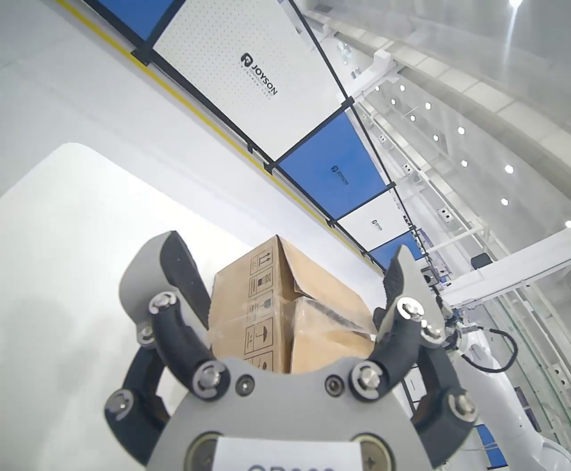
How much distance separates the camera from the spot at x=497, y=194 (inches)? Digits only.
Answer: 207.8
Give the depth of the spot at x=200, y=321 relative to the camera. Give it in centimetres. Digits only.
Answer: 8.4
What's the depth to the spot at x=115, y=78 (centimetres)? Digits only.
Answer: 131.9
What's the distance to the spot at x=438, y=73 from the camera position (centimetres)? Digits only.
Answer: 498.1
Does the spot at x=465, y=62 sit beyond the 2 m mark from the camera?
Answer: Yes.
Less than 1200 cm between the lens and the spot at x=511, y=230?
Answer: Yes.
